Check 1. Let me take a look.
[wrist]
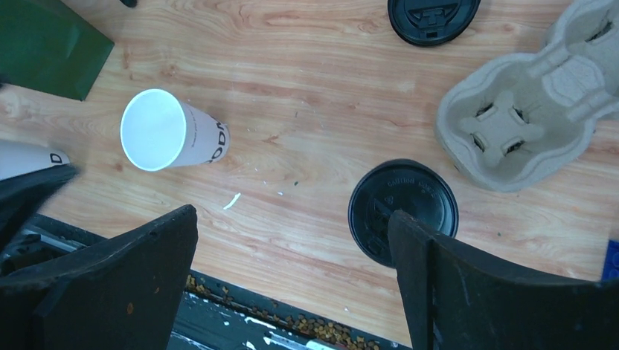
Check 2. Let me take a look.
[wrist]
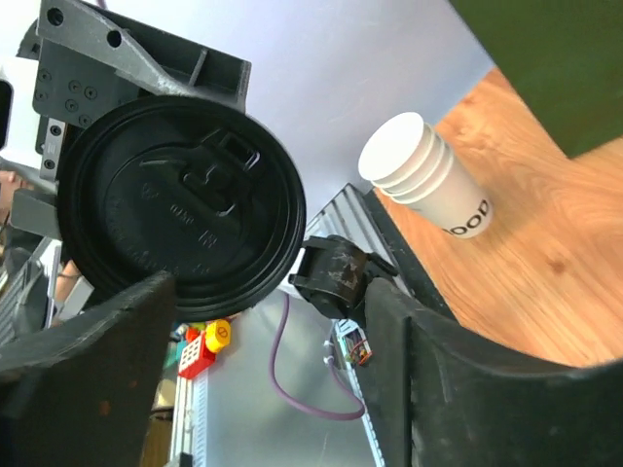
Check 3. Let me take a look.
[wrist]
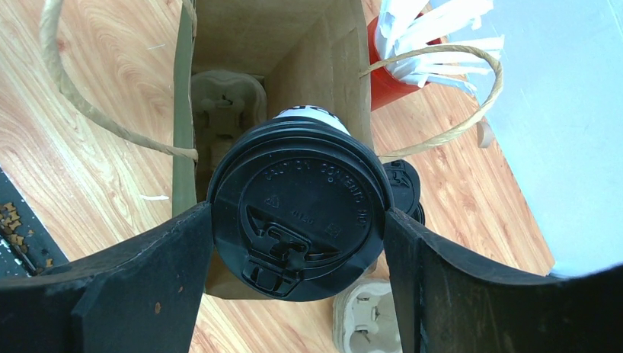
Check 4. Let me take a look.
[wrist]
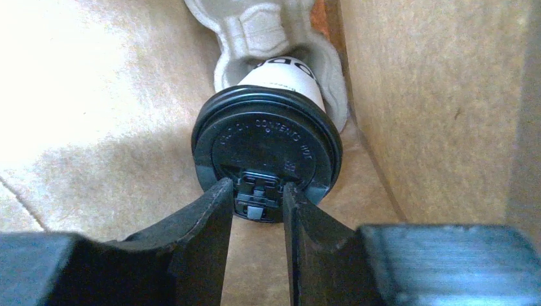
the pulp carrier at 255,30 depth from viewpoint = 8.1 inches
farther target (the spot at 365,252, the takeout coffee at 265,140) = the takeout coffee at 265,140
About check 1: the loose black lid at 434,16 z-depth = 13.6 inches
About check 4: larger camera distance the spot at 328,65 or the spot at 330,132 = the spot at 328,65
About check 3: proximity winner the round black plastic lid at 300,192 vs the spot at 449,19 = the round black plastic lid at 300,192
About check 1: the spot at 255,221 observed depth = 16.7 inches
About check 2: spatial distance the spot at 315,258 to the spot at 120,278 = 13.6 inches
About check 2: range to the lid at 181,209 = 6.4 inches
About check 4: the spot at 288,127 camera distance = 5.8 inches
